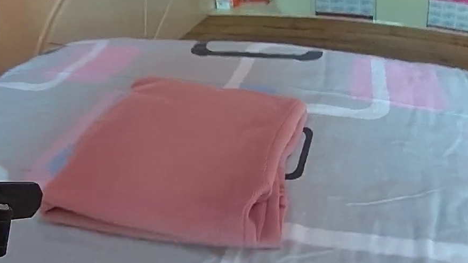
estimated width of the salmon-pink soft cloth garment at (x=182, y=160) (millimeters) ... 234
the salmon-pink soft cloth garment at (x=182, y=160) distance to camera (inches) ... 17
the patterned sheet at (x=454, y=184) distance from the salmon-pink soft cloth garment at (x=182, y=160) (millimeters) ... 308
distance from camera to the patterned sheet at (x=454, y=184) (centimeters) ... 39
